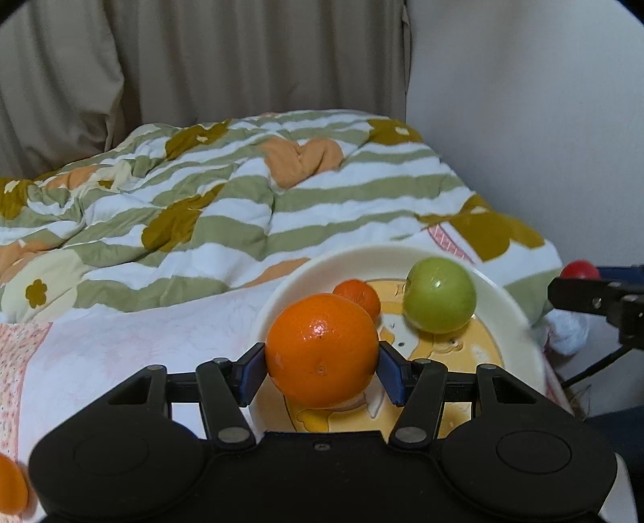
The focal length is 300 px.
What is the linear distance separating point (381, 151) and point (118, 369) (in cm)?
78.7

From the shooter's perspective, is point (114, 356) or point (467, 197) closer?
point (114, 356)

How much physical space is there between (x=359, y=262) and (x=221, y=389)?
168mm

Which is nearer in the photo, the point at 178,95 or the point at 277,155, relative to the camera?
the point at 277,155

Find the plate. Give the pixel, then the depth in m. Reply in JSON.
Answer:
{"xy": [278, 290], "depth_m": 0.206}

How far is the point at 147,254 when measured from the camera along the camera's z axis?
0.541 m

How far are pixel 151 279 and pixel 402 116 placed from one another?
1.141 metres

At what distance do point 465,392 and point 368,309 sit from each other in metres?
0.110

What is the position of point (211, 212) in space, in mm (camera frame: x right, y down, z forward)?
(-213, -131, 538)

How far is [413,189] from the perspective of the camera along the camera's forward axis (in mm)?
651

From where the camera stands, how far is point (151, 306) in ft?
1.372

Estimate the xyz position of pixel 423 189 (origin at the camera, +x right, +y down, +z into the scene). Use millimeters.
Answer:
(234, -212, 650)

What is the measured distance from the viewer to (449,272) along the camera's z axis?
19.2 cm

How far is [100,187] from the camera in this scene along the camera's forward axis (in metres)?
0.670

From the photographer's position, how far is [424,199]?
632 millimetres

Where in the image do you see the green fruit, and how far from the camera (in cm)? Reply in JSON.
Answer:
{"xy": [439, 296], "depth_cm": 18.8}

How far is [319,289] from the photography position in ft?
0.734

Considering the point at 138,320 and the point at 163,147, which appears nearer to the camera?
the point at 138,320

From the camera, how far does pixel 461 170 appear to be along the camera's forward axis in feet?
2.911
